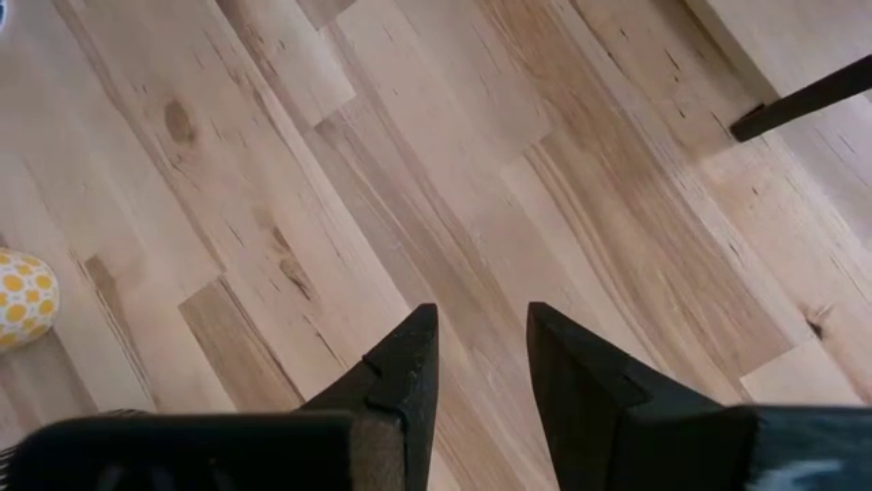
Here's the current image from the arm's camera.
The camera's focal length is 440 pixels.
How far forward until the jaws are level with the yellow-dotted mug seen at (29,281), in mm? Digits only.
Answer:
156
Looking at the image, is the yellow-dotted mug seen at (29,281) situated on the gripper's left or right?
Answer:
left
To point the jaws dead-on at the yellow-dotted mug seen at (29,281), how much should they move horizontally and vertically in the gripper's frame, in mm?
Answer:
left: 274, then down: 63
